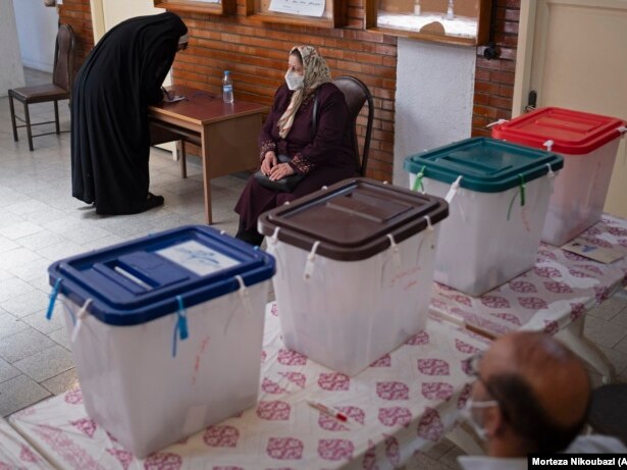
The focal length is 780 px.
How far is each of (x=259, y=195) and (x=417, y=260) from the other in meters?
2.29

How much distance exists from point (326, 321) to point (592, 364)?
1735 mm

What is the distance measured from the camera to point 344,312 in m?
1.94

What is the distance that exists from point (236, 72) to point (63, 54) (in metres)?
2.07

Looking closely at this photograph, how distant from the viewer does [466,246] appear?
2.35m

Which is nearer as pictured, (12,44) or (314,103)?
(314,103)

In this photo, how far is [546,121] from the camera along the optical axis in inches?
116

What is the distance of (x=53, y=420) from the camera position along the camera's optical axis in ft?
6.18

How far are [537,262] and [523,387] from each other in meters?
1.42

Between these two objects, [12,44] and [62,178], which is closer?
[62,178]

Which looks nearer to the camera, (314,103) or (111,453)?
(111,453)

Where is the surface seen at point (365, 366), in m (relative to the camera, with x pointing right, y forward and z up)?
(0.14, 2.05, -0.35)

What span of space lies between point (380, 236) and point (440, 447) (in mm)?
1359

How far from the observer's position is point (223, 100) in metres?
5.47

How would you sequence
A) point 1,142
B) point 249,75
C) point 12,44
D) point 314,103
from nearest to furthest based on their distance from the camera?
point 314,103, point 249,75, point 1,142, point 12,44

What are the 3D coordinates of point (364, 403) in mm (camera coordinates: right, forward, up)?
(126, 1918, -416)

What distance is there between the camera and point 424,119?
15.3ft

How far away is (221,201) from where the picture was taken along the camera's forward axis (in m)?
5.57

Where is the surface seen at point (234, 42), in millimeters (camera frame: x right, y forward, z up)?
(-567, 5599, 1391)

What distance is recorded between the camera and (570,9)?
380cm

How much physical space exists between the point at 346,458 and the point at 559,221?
144cm

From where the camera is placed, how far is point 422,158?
242 centimetres

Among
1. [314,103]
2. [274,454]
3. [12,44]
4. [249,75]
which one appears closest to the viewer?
[274,454]
